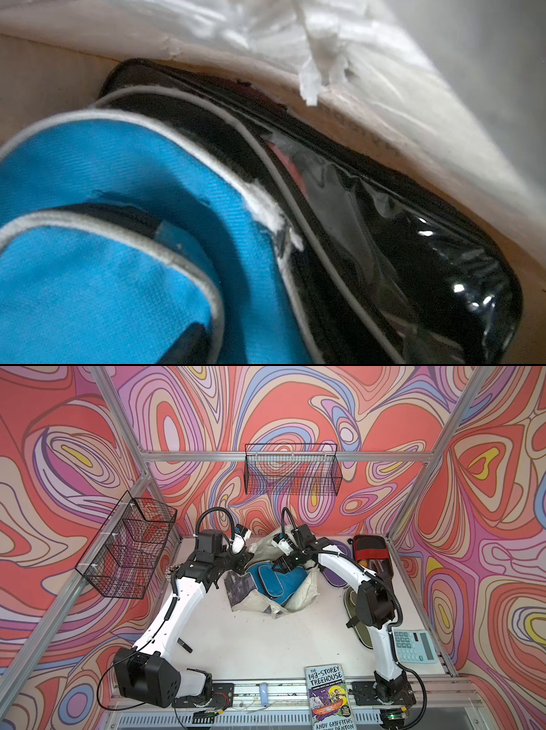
Aligning with the blue paddle cover near [82, 295]. Lateral correction? Vertical correction? -> Just 75 millimeters left and 9 millimeters up.
Given the gripper's current pointing direction, how far ahead of the fingertips is the blue paddle cover near [82, 295]? -> Roughly 7 millimeters ahead of the tips.
